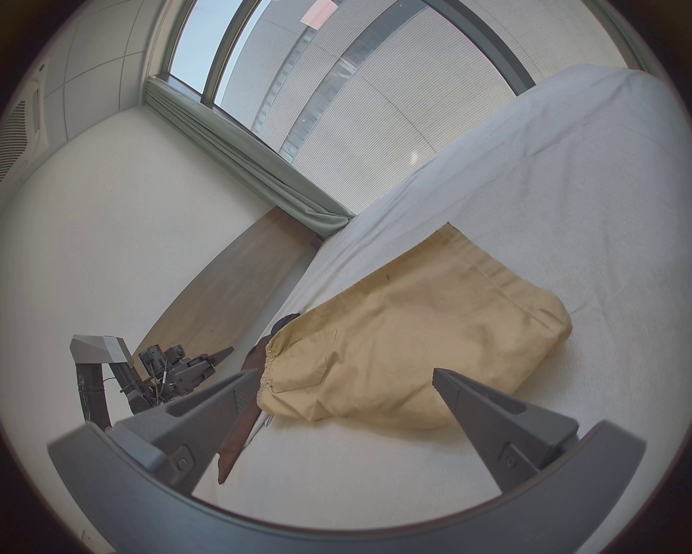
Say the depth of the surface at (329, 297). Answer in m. The camera is 0.525 meters from the surface at (329, 297).
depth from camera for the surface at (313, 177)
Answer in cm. 119.0 centimeters from the camera.
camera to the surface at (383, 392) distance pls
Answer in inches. Its depth is about 6.1 inches.
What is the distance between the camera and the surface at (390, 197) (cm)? Roughly 81.3 centimeters from the viewpoint.
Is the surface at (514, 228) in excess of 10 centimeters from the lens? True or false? True.
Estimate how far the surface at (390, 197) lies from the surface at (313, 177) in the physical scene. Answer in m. Around 0.658 meters, point to point.
